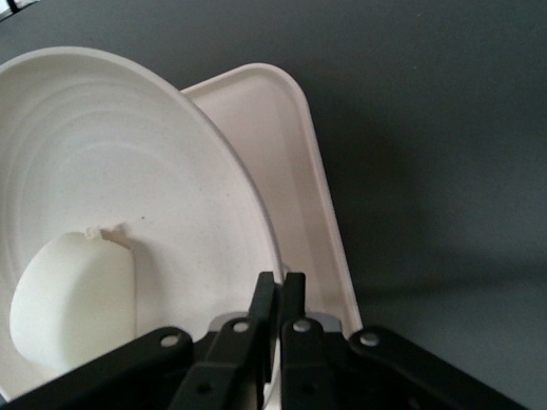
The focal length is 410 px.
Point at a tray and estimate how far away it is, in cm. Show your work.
Location: (286, 169)
Edge pixels: (230, 70), (354, 289)
Apparent span = √((354 - 230)² + (289 - 70)²) = 252 px
Physical span ≈ 15.4 cm
Distance = focal length × physical span / apparent span = 410 × 15.4 / 252 = 25.1 cm
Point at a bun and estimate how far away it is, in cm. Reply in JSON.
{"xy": [71, 300], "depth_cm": 18.1}
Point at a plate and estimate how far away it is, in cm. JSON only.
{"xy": [97, 179], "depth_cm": 20.6}
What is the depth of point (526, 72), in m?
0.20
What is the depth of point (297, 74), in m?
0.25
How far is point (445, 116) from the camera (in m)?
0.22
